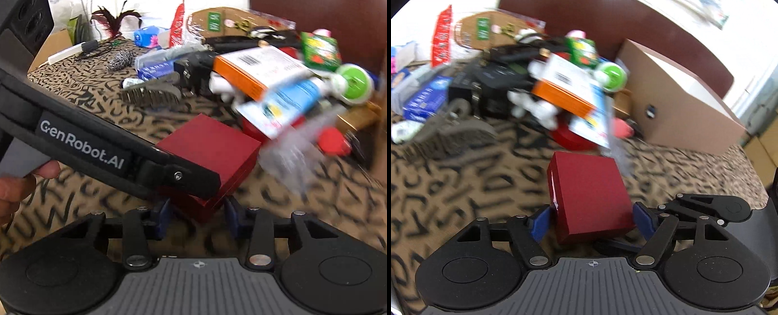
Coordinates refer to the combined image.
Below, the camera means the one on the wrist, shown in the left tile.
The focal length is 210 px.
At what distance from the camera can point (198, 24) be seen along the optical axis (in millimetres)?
315

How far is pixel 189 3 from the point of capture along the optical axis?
1.024 feet

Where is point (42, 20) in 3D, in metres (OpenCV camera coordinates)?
(-0.107, -0.094, 0.094)

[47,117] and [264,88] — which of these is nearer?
[47,117]

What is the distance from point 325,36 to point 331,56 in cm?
6.2

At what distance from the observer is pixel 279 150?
0.19 m

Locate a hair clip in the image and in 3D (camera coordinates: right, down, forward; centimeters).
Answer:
(151,93), at (-6.0, -9.0, 28.4)

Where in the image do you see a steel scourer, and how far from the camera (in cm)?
(120, 60), 43.5 cm

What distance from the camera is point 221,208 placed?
0.17m

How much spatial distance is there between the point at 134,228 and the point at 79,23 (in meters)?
1.30

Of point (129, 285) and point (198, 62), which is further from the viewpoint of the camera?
point (198, 62)

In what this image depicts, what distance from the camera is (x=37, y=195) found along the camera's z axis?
186 mm

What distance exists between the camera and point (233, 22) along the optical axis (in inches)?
12.57

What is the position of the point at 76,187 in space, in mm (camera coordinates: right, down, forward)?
(-122, 31, 193)

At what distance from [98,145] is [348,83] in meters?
0.32

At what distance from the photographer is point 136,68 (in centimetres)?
38.2

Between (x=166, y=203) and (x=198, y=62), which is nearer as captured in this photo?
(x=166, y=203)

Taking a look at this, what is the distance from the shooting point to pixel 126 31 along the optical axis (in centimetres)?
72.7

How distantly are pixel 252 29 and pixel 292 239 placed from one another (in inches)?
12.56
